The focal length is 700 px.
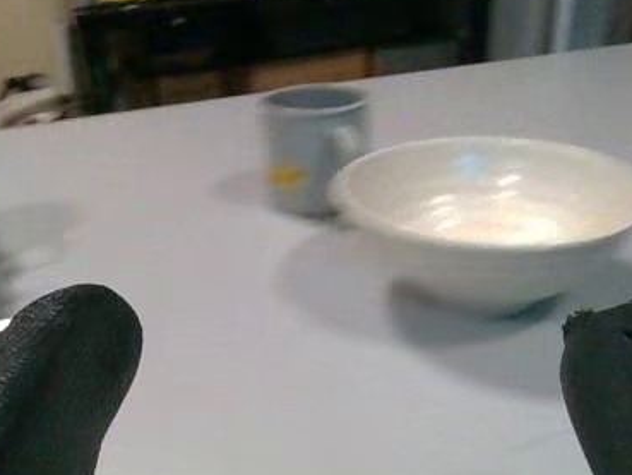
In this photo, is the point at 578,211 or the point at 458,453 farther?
the point at 578,211

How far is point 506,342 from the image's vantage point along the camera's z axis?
13.24 inches

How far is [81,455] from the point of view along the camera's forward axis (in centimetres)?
7.6

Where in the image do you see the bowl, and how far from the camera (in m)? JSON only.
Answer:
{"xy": [495, 210], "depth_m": 0.406}

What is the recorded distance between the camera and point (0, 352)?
0.238 feet

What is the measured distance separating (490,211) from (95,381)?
0.35 m

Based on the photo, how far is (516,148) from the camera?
16.16 inches

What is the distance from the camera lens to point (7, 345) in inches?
2.92

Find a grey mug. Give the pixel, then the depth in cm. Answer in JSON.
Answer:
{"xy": [310, 150], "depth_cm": 44.8}

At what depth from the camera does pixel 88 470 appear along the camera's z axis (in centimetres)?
8.0

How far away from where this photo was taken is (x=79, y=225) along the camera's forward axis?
476 millimetres

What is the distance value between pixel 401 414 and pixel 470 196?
16.2 centimetres

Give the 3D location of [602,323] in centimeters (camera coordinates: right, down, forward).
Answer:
(3.6, 1.1, 8.9)

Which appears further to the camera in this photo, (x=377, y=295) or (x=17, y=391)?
(x=377, y=295)

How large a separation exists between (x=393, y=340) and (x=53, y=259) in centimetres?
22.4

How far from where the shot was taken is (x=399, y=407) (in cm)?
29.7

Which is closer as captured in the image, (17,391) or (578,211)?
(17,391)

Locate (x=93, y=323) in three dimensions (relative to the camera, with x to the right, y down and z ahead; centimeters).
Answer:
(-2.8, 1.1, 8.5)
